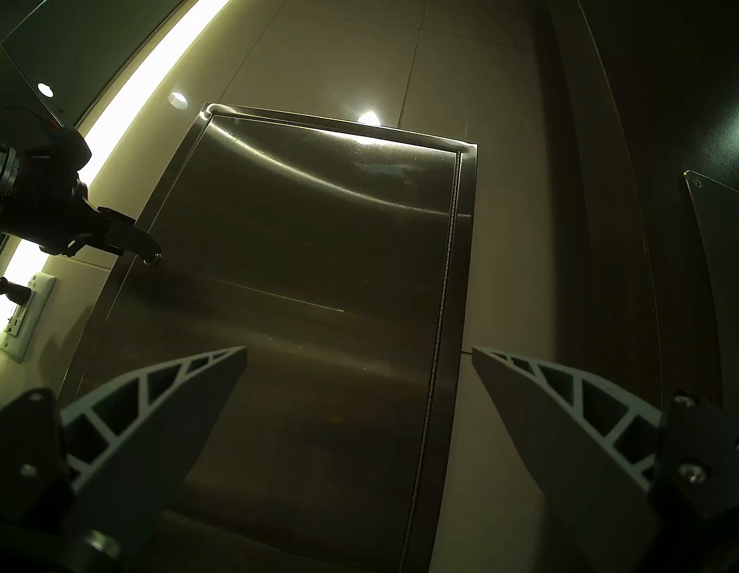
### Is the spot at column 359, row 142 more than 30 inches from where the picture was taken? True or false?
False

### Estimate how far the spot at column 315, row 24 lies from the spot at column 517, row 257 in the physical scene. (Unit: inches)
22.8 inches

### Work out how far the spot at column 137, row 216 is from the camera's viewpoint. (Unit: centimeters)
43.3 centimeters

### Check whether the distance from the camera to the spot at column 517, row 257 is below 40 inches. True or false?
True

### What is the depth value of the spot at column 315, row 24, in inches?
23.4 inches

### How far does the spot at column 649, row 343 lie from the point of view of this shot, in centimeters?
15.6 centimeters

